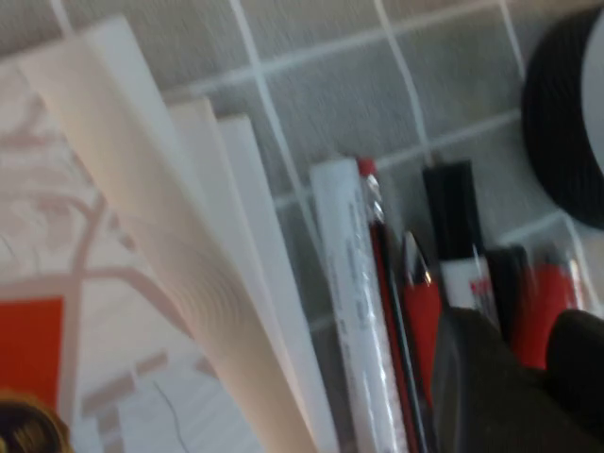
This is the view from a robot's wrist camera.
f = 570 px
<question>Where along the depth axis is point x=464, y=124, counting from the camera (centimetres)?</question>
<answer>20.2</answer>
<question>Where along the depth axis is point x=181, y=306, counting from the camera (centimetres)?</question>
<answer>13.7</answer>
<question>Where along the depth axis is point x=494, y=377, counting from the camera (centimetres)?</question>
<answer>8.1</answer>
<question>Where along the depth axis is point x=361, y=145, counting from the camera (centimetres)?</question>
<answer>18.9</answer>
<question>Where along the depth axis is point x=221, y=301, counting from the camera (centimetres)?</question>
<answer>14.5</answer>
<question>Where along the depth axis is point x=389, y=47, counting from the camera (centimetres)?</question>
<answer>19.5</answer>
